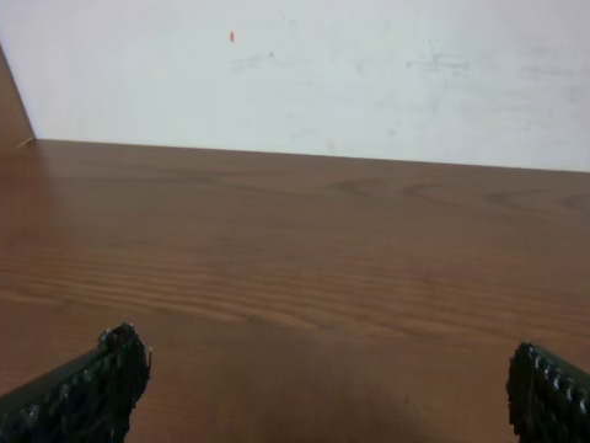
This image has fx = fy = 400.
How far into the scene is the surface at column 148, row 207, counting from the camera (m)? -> 0.493 meters
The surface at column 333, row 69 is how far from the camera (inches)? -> 21.6 inches
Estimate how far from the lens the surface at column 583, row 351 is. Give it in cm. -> 28.9 centimeters
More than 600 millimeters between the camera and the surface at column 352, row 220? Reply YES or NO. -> NO
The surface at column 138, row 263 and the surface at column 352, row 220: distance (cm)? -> 22.8 centimeters
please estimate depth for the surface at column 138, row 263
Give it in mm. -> 399 millimeters
